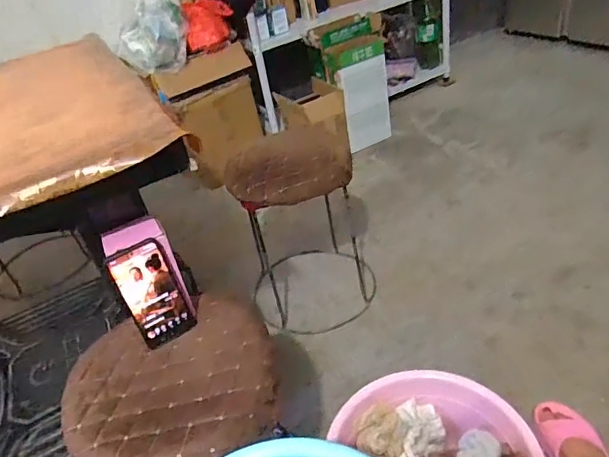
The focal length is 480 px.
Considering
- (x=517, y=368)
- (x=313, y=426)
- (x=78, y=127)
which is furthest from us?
(x=517, y=368)

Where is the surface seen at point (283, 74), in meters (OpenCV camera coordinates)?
(-0.088, -0.640, 2.005)

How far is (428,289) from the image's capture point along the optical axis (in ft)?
4.66

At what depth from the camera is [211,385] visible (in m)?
0.65

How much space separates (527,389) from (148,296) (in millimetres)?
965

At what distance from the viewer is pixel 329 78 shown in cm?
196.7

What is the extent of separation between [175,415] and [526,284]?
1.15 m

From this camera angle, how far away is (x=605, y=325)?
51.78 inches

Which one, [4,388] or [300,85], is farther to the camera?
[300,85]

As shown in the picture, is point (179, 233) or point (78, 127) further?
point (179, 233)

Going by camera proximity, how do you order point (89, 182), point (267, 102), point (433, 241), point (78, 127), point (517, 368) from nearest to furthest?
point (89, 182)
point (78, 127)
point (517, 368)
point (433, 241)
point (267, 102)

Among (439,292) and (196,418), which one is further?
(439,292)

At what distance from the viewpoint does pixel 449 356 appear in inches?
49.73

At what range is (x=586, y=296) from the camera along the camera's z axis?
1361 mm

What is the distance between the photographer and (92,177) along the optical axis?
0.60 metres

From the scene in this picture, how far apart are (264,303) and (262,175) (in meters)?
0.48

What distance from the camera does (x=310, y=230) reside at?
1.53 meters

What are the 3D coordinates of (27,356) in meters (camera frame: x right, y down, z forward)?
(-0.686, 0.318, 1.195)

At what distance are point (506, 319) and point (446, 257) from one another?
0.876 ft

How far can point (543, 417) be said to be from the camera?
96.5cm

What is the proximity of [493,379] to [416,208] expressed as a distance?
26.73 inches

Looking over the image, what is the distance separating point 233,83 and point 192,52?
216 mm

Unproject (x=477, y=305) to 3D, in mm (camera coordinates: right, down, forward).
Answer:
(491, 218, 1371)
